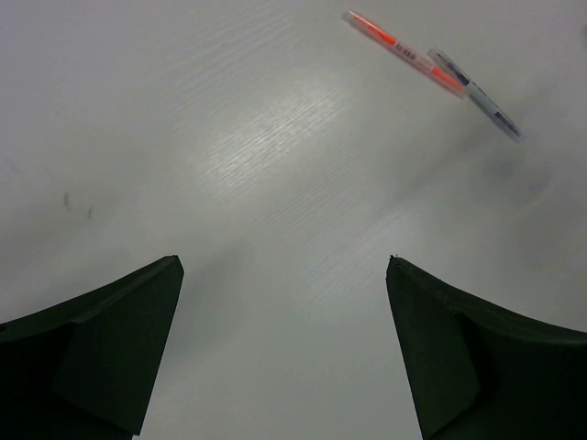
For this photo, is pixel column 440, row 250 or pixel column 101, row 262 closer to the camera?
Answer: pixel column 101, row 262
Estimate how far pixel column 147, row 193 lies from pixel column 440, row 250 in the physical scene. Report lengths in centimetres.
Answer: 28.9 cm
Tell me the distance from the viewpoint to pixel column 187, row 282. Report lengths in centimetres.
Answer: 28.7 cm
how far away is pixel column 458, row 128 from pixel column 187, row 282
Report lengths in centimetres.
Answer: 30.7 cm
